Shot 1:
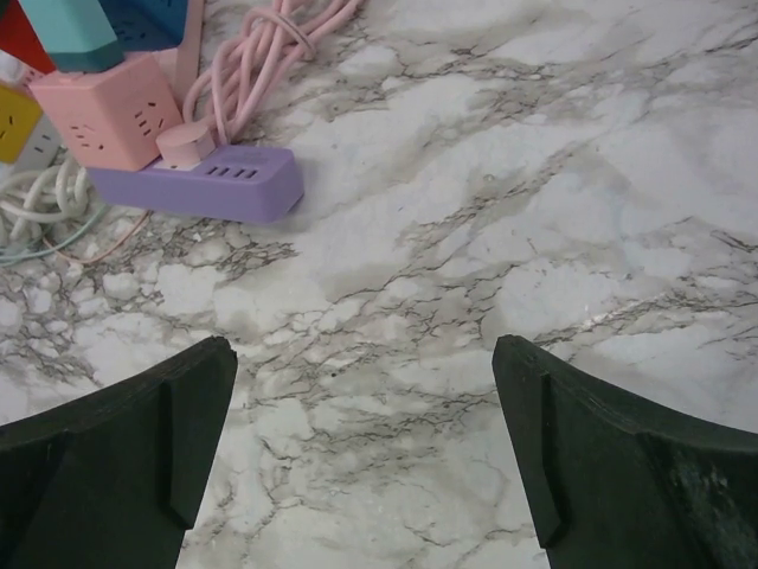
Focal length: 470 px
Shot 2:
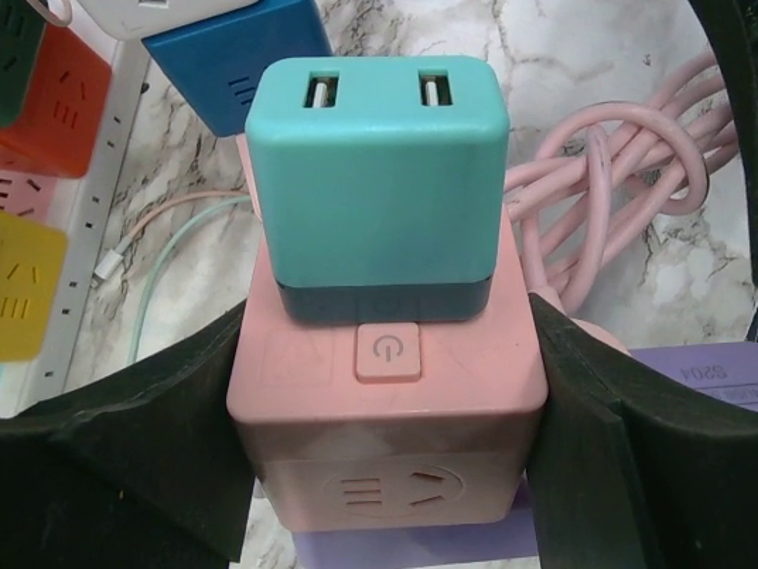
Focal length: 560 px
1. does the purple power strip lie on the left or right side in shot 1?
left
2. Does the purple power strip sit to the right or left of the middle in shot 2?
right
